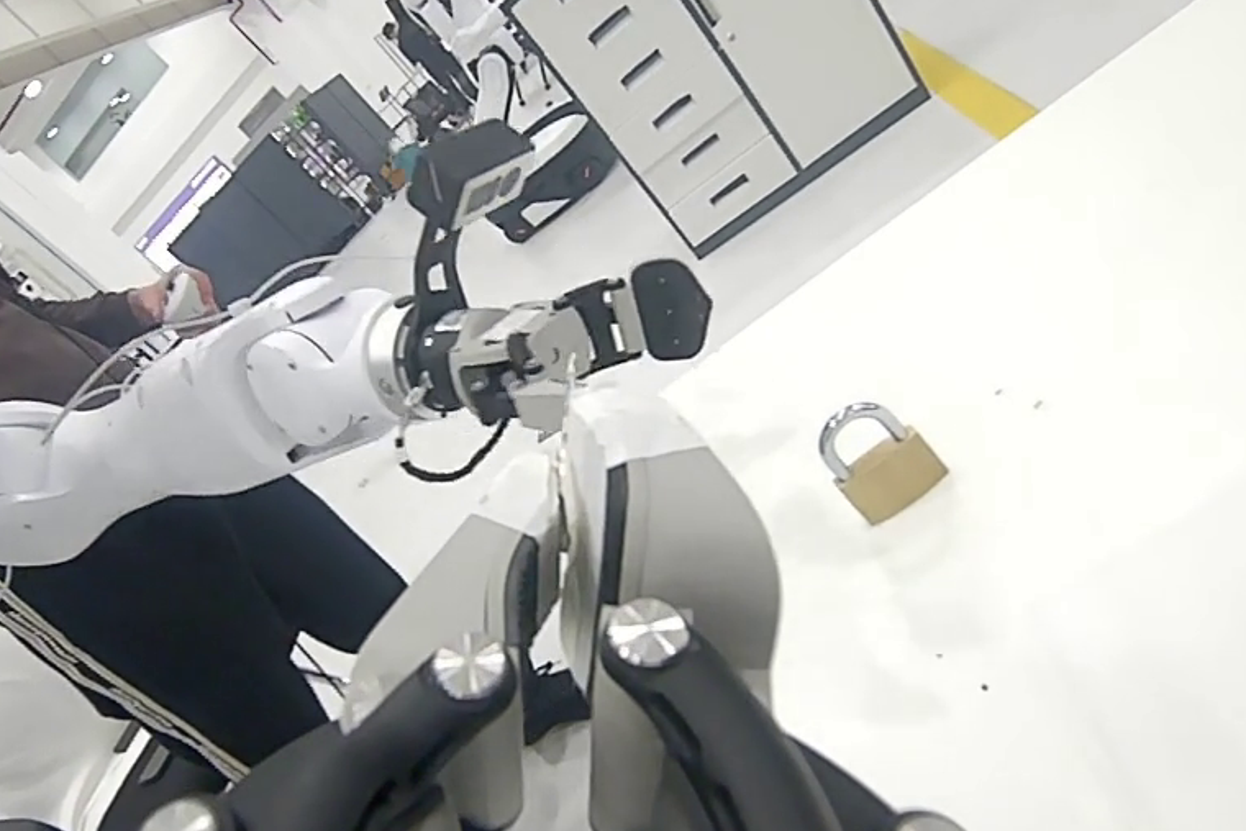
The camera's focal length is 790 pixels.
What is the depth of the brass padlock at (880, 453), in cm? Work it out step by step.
True span ≈ 4.1 cm
Endpoints: (839, 487), (911, 429)
Apparent span = √((911 - 839)² + (487 - 429)²) = 92 px
Distance from the camera = focal length · true span / apparent span = 790 · 4.1 / 92 = 35.2 cm
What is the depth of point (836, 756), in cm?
31.7
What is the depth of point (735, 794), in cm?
7.1
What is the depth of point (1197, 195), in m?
0.359
